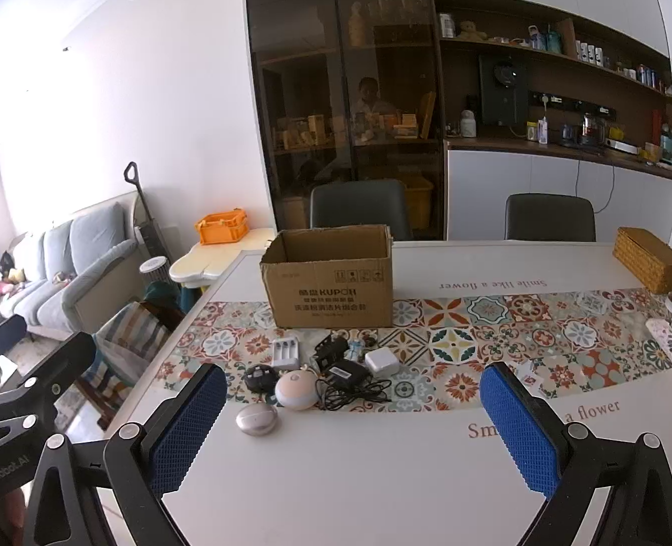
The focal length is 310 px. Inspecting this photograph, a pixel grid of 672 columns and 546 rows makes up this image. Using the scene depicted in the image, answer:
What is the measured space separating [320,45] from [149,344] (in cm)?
131.5

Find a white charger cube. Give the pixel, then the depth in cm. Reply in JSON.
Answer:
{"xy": [381, 362], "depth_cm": 45.8}

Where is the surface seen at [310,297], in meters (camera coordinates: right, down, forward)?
(-0.046, 0.044, 0.547)

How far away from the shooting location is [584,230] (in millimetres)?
786

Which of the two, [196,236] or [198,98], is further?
[196,236]

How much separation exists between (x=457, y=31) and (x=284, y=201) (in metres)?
1.281

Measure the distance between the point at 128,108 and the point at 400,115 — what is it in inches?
75.79

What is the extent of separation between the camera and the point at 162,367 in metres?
0.532

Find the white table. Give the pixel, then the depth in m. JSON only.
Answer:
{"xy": [374, 484], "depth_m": 0.311}

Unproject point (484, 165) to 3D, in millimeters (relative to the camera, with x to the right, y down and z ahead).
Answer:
(615, -456, 1130)

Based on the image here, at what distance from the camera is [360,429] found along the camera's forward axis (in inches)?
15.26

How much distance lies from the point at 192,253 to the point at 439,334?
1594mm

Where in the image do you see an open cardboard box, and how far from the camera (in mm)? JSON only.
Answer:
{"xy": [331, 284], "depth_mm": 525}

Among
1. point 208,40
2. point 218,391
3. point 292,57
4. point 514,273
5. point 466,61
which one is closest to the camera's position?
point 218,391

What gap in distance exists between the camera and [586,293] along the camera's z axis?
55.7 cm

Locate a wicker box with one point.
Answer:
(651, 261)

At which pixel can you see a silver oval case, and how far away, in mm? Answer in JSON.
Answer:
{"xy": [257, 420], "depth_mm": 389}

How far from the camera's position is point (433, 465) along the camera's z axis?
0.319m

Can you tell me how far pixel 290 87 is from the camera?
4.050 feet

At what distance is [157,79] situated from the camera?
1.533 meters

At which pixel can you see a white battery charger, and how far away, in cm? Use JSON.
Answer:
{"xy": [285, 352], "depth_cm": 53.6}

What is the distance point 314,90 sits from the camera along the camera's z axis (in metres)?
1.233

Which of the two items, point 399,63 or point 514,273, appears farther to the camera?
point 399,63
